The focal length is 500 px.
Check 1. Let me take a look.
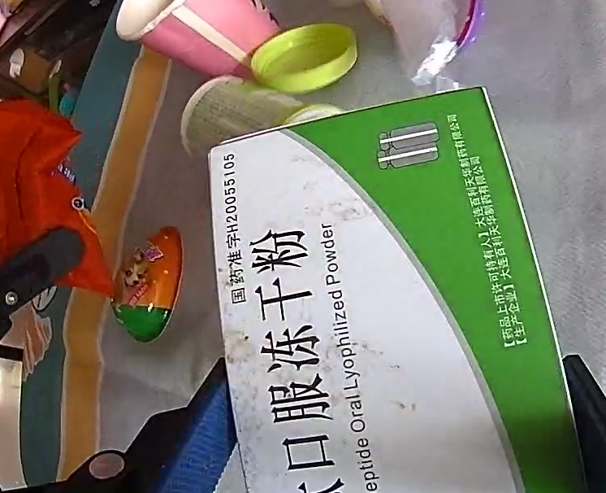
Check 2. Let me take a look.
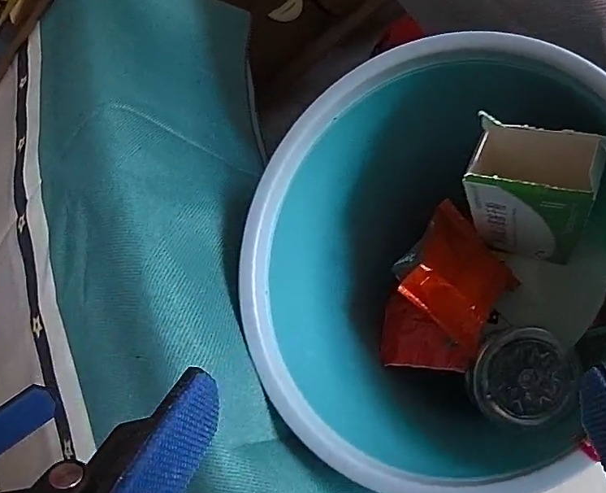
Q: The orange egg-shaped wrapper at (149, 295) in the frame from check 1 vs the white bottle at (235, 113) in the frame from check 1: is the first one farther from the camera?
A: yes
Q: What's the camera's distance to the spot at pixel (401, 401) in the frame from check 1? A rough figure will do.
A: 4 in
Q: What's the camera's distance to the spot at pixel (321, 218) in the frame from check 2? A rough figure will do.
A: 13 in
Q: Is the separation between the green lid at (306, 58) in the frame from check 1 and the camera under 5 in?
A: no
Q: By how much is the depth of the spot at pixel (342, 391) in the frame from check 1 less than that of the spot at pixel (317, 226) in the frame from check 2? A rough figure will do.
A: 9 in
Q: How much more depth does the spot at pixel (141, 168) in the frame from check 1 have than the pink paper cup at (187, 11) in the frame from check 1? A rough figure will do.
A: 4 in
